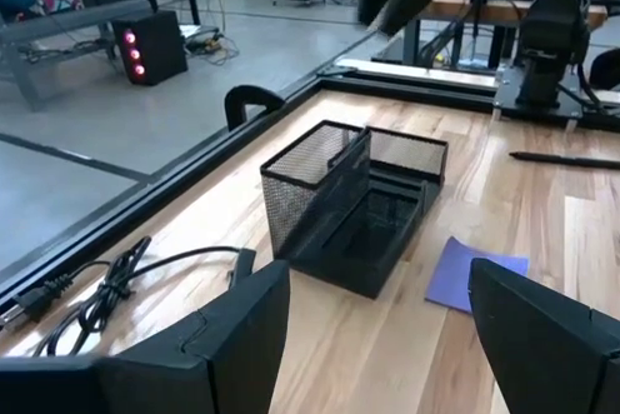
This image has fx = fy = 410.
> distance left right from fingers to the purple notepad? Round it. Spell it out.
three inches right
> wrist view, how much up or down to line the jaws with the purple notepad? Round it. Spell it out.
five inches down
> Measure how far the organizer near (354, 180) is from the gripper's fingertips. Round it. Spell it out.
eleven inches
